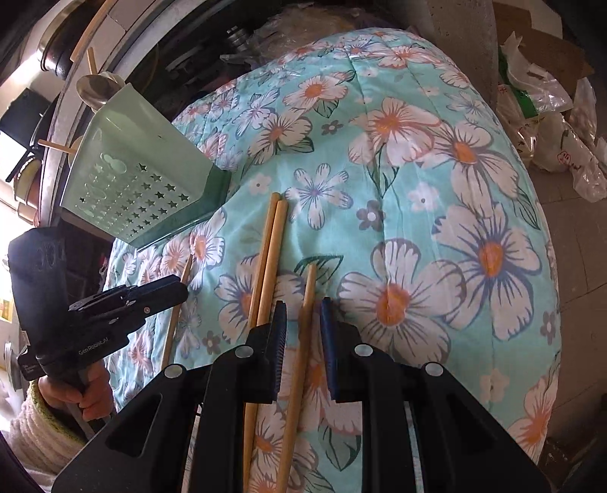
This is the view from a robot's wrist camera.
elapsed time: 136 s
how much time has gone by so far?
136 seconds have gone by.
how much further is the spot at x=290, y=143 than the spot at x=244, y=372 from the cam
Use meters.
0.099 meters
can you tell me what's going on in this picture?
a wrist or gripper camera looks down at a flower-patterned cloth with some wooden chopstick-like sticks and a utensil holder on it, while a hand holds another black gripper at the left.
i need the depth for the spot at x=421, y=87
Use meters.
0.128 meters
How far off is the spot at x=267, y=205 from whoever took this picture, in meters?
0.158 meters
Could you check which is nearer to the camera, the spot at x=154, y=89 or the turquoise floral quilt at x=417, y=212?
The turquoise floral quilt at x=417, y=212
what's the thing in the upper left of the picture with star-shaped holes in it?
it's a pale green plastic utensil holder.
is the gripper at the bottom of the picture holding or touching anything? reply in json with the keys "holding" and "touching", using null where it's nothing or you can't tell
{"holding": null, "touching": null}
